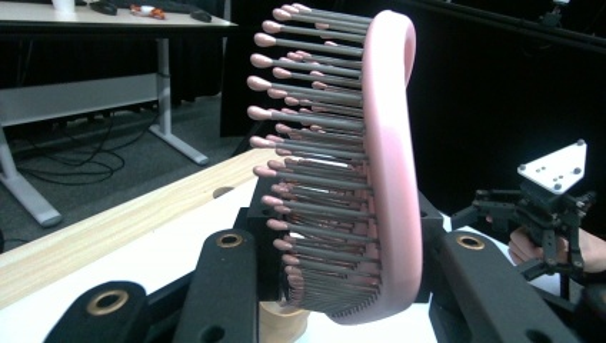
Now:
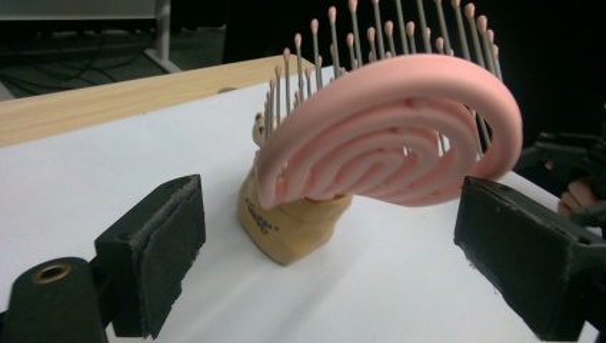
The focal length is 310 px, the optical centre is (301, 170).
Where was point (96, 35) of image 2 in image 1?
[105, 118]
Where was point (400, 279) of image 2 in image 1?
out of view
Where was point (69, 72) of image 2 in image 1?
[82, 157]
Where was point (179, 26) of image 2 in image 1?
[179, 99]
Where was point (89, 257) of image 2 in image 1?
out of view
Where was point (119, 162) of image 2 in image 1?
[137, 282]
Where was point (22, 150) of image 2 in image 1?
[63, 284]
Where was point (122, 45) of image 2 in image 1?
[128, 124]
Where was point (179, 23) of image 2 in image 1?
[179, 97]
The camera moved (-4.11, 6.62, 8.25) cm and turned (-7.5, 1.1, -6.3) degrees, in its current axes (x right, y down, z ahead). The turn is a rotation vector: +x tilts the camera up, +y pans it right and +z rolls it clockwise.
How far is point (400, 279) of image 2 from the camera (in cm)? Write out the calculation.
In image 1: out of view, so can't triangulate
Depth by eye ~ 27.0 cm
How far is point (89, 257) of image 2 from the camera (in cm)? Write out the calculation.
In image 1: out of view, so can't triangulate
Depth by eye ~ 20.5 cm
